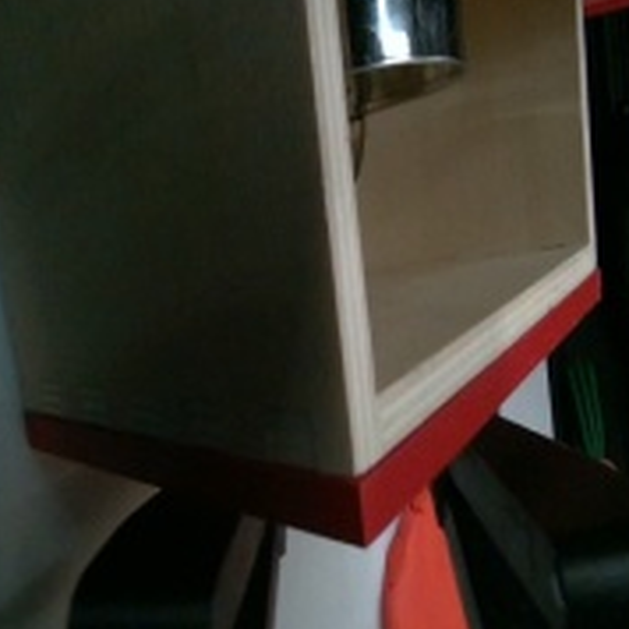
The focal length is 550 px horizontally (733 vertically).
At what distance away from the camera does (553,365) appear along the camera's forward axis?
0.322 metres

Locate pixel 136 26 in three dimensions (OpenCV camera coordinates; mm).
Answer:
(-22, -27, 71)

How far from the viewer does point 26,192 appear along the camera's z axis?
0.290 ft

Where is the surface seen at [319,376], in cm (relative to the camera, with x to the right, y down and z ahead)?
(0.1, 0.5, 6.4)

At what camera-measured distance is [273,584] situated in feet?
0.400

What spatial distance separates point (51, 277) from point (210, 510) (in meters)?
0.037

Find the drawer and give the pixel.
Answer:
[475, 220]

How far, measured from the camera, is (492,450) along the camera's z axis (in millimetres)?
100

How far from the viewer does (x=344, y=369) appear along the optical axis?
0.062m

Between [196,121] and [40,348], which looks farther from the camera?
[40,348]

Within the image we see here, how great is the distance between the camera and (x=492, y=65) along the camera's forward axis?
122 millimetres

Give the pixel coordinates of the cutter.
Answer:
(404, 19)

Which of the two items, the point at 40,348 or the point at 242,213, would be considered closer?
the point at 242,213

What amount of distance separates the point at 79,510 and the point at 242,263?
59 mm

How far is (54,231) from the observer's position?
86 mm

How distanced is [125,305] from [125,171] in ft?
0.047

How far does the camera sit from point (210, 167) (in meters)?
0.067
